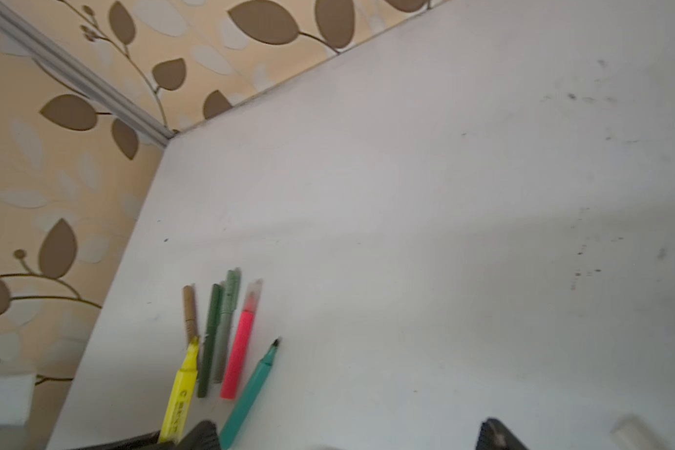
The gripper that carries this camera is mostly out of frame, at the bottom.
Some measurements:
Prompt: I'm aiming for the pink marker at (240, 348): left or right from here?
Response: left

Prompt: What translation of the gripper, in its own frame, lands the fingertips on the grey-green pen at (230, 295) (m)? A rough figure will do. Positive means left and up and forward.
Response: [0.15, -0.16, 0.30]

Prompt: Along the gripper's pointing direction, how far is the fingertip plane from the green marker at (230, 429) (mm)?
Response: 170

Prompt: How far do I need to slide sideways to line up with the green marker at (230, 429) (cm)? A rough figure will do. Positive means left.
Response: 12

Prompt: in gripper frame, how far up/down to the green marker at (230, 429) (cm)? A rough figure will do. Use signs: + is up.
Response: -23

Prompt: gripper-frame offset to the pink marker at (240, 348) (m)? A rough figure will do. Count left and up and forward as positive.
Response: [0.12, -0.18, 0.24]

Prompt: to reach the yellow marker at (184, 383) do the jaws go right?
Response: no

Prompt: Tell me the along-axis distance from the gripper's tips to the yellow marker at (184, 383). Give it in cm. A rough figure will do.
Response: 13

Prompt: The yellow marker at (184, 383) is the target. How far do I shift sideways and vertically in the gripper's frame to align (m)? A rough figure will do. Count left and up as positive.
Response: [0.13, -0.12]

